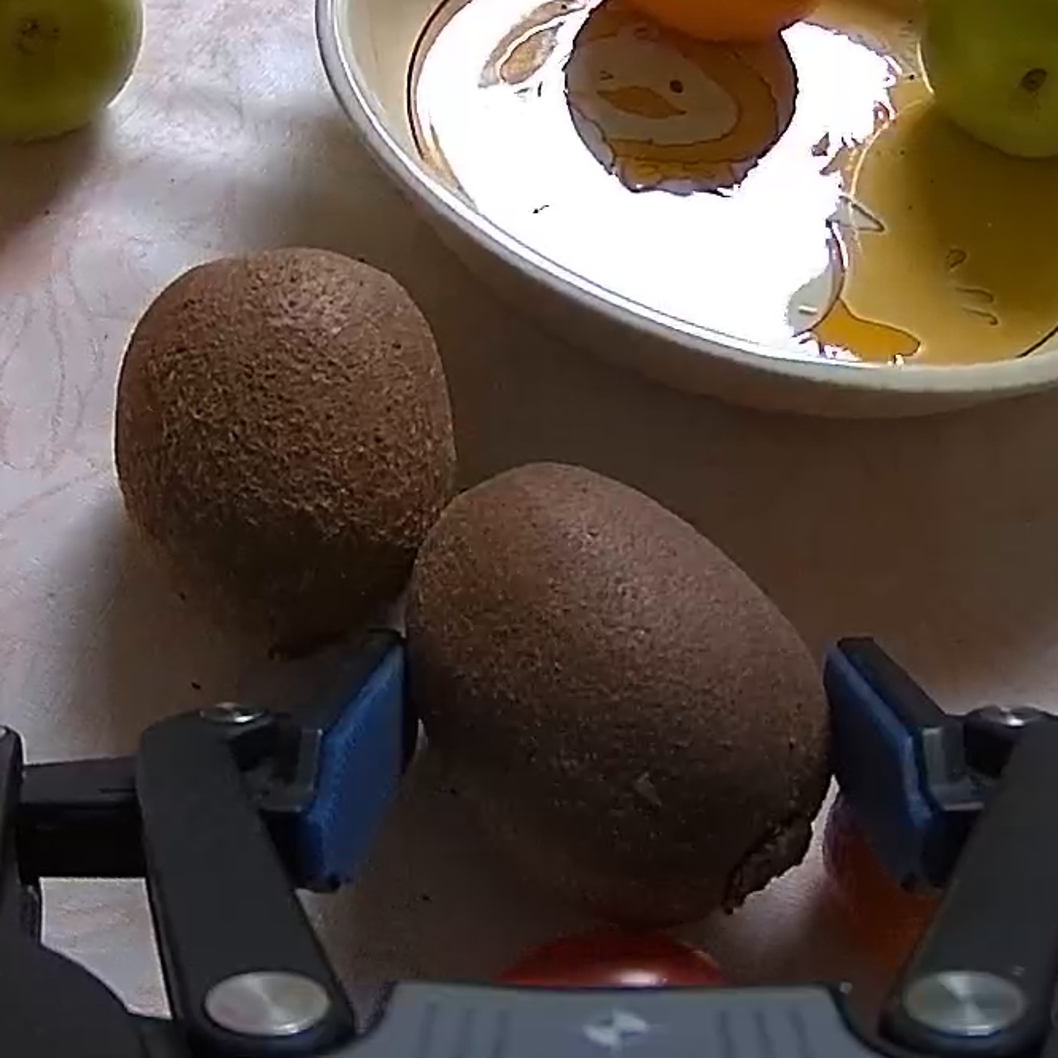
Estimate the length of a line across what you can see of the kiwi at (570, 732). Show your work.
True span ≈ 4.2 cm
Opposite edges: (478, 820), (741, 572)
Span in the image = √((741 − 478)² + (820 − 572)²) = 361 px
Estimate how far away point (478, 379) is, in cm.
21.8
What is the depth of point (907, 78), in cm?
29.0
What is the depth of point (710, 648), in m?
0.127
